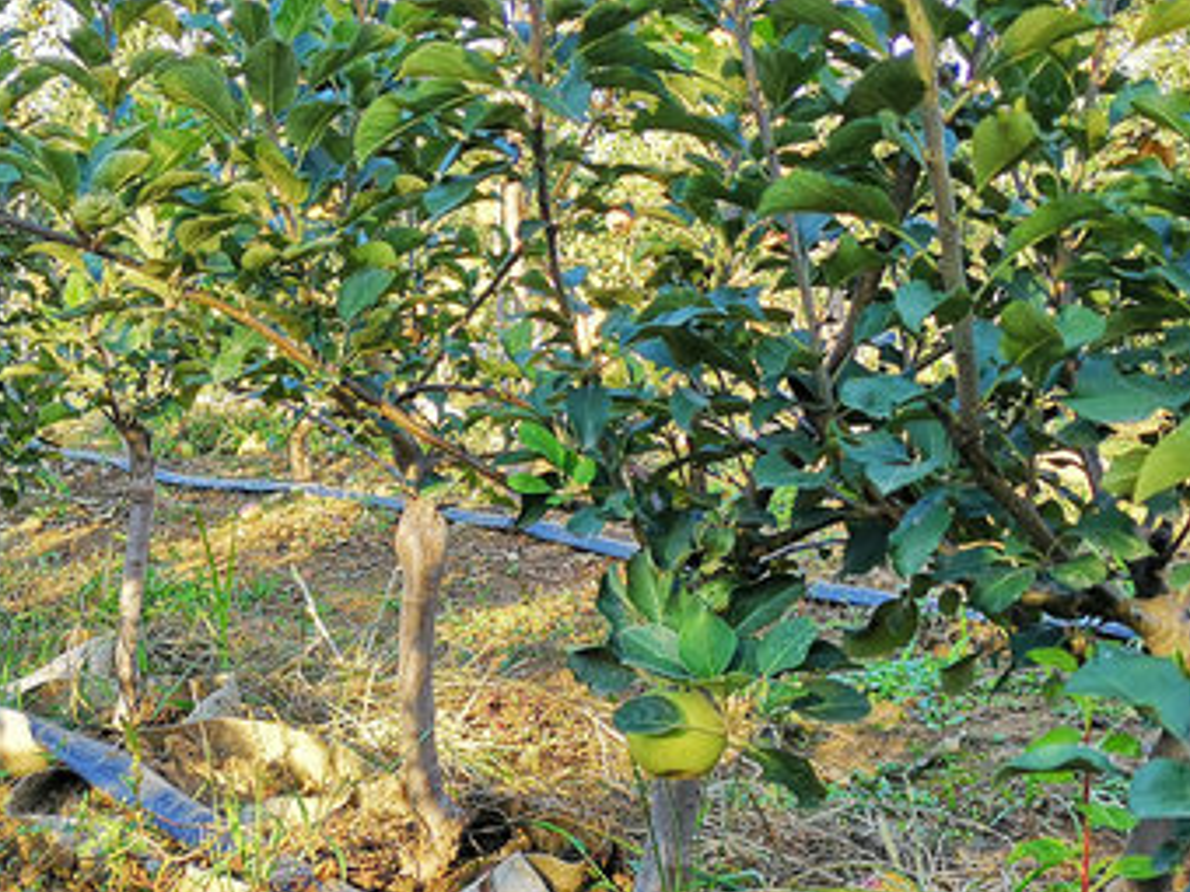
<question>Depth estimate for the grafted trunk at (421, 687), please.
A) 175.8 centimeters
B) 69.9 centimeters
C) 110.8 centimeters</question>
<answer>A</answer>
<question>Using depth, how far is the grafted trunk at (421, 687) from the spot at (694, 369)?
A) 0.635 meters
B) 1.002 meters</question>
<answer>A</answer>
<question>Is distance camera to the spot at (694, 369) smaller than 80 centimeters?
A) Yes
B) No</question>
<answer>B</answer>
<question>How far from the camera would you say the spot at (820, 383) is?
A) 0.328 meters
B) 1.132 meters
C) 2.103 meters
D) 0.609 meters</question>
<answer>B</answer>
